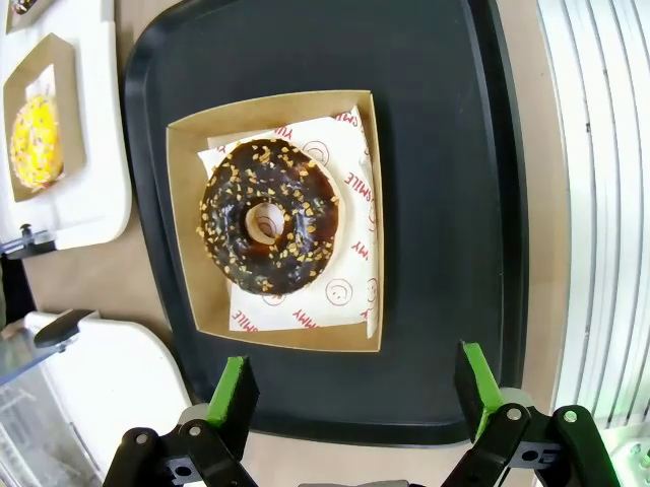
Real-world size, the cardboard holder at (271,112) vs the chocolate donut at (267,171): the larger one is the cardboard holder.
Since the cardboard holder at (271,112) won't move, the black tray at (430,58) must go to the left in the image to meet it.
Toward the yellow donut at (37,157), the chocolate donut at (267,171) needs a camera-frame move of 23.9cm left, 4.4cm up and 6.6cm forward.
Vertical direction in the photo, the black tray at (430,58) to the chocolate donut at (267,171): down.
